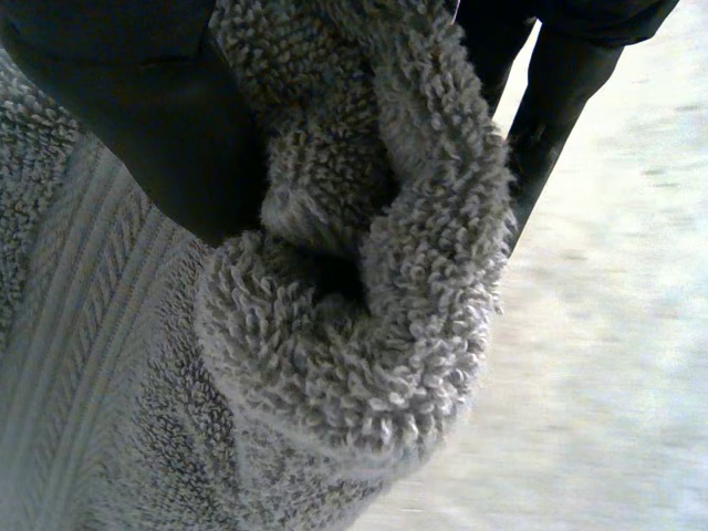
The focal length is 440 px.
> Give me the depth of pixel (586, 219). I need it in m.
0.595 meters, roughly.
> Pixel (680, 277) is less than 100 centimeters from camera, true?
yes
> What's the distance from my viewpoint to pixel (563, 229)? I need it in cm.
I'd estimate 58.8 centimeters.
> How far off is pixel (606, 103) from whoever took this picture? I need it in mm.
641 millimeters from the camera.
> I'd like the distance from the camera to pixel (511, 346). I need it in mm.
About 542 millimeters from the camera.
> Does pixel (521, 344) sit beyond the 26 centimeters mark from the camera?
yes
